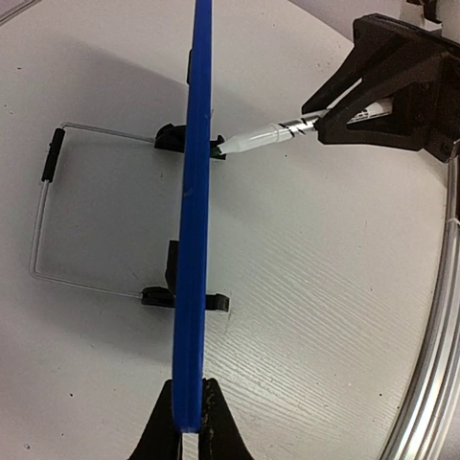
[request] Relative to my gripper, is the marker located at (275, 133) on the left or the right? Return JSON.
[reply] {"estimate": "right"}
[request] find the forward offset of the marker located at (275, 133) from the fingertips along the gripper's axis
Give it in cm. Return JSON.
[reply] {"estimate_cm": 8.9}
